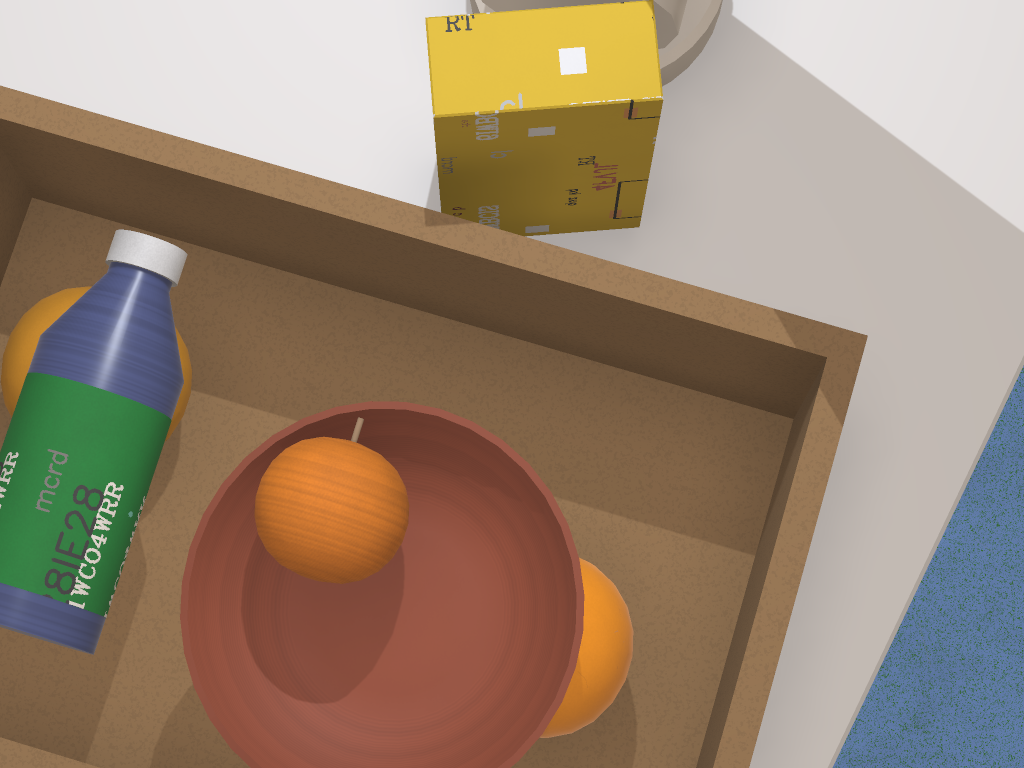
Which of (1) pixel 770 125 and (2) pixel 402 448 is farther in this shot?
(1) pixel 770 125

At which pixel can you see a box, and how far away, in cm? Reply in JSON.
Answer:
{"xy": [546, 115], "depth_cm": 95.4}

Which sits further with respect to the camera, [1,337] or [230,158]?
[1,337]

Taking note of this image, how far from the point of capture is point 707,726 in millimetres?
1063

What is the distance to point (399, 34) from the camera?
113.6cm

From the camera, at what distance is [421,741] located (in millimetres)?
983

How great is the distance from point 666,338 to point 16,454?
0.267m

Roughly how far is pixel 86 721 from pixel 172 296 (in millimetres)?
190

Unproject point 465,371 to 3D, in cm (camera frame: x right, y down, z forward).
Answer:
(-2.1, -0.6, 109.8)

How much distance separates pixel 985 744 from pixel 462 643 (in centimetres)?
95.7

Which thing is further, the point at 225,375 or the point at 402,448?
the point at 225,375

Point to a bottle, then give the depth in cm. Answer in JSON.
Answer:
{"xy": [88, 445], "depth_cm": 95.4}

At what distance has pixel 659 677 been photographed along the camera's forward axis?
1068 millimetres

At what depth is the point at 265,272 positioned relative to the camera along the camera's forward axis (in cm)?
110.7

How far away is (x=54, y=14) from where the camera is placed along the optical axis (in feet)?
3.731

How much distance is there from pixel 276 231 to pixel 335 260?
0.104ft

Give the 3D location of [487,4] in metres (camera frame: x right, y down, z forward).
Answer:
(-0.010, -0.162, 1.064)

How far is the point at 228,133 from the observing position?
112.5 centimetres

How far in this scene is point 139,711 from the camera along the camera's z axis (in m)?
1.064
